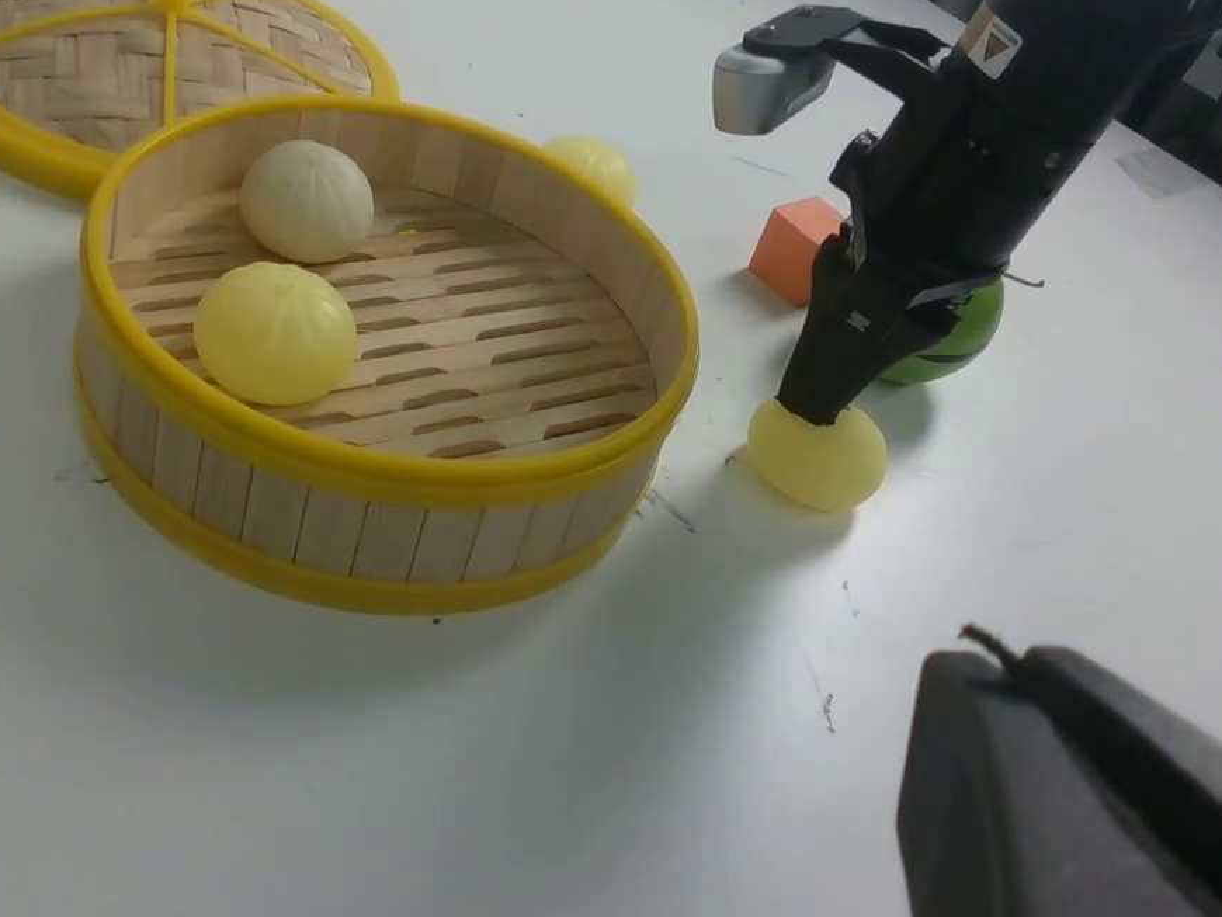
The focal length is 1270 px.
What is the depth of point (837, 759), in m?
0.434
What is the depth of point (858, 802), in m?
0.422
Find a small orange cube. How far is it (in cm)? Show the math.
Pixel: (790, 254)
Opposite edges: (775, 291), (814, 197)
Span in the image = √((814 − 775)² + (291 − 197)²) = 102 px
True span ≈ 5.1 cm
Depth = focal length × true span / span in the image = 1270 × 5.1 / 102 = 63.5 cm
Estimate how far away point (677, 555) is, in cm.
48.9
